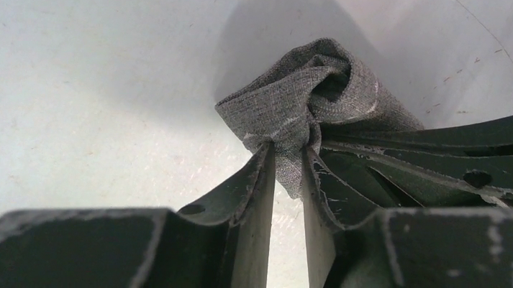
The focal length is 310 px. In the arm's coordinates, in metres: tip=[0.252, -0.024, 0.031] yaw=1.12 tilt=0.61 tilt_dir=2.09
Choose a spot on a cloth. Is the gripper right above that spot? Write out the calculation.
Cloth: at (317, 90)
Spot straight below the gripper: (269, 133)
Gap right in the picture: about 0.013 m
Gap up in the picture: about 0.032 m
Picture right, in the arm's axes = (cos(yaw), sin(yaw)) = (cos(1.12), sin(1.12)) = (0.436, 0.900)
Picture up, in the arm's axes = (-sin(yaw), cos(yaw)) = (-0.900, 0.436)
Move = gap right * picture right + gap up * picture up = 0.013 * (0.436, 0.900) + 0.032 * (-0.900, 0.436) = (-0.023, 0.026) m
New position = tip + move = (0.252, -0.024) + (-0.023, 0.026) = (0.229, 0.002) m
Distance to move = sqrt((-0.023)^2 + 0.026^2) = 0.035 m
Lined up (within 0.02 m)? 0.035 >= 0.02, so no
